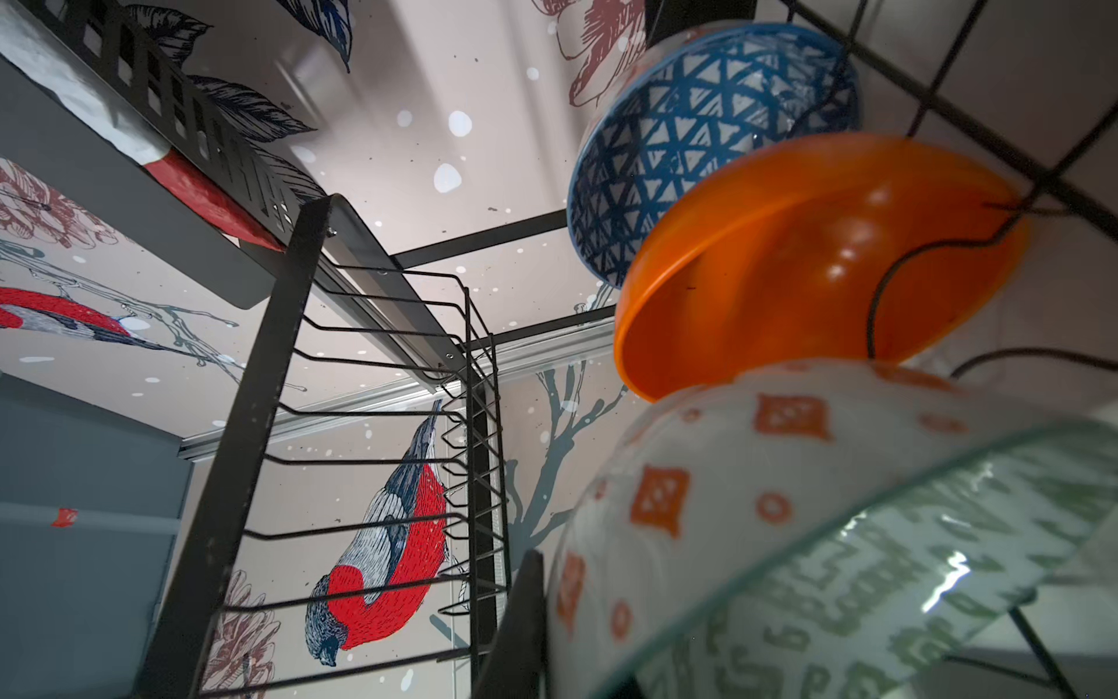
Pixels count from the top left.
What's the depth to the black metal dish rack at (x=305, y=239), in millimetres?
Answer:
178 mm
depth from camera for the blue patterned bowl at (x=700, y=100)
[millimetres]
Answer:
157 mm
